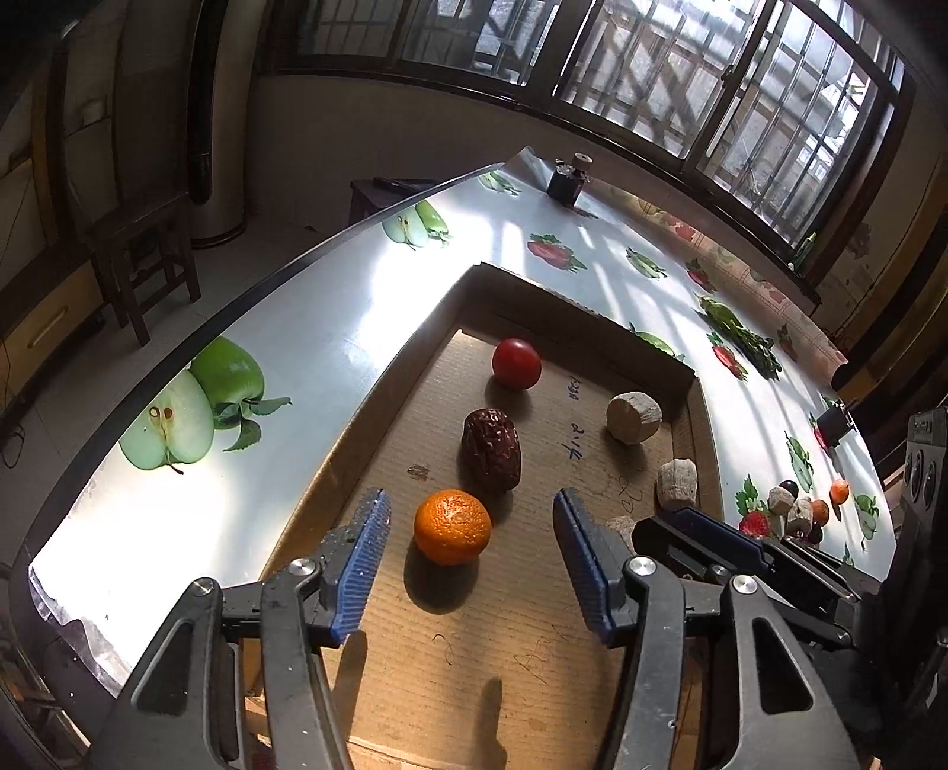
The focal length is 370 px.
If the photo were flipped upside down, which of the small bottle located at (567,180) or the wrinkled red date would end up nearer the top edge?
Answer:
The wrinkled red date.
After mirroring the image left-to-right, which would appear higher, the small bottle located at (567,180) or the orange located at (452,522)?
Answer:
The small bottle.
